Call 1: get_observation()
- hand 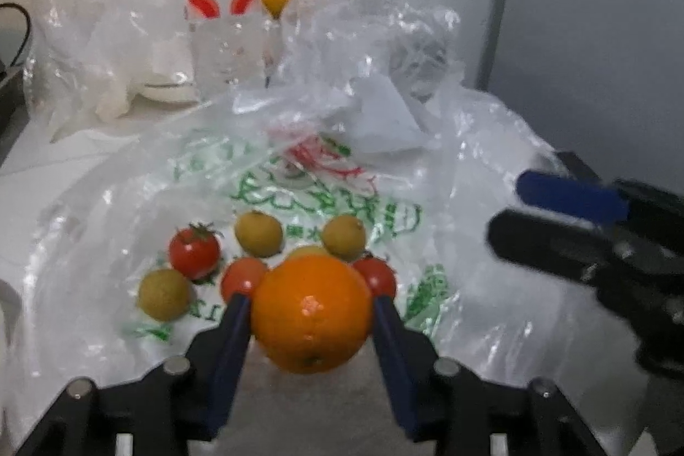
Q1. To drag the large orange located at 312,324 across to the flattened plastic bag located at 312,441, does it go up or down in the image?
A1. down

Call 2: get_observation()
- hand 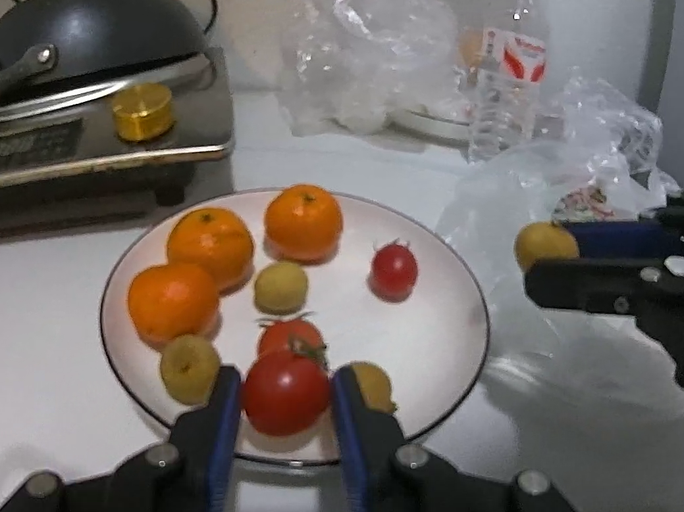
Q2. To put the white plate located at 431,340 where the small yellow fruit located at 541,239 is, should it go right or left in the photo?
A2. right

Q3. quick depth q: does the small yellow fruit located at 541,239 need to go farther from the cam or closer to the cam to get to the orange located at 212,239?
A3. farther

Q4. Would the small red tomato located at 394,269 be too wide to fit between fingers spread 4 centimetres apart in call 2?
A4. no

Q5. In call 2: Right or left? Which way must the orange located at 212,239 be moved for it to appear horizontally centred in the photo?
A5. right

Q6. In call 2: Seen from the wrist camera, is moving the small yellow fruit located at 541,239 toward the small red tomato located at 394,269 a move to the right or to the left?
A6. left

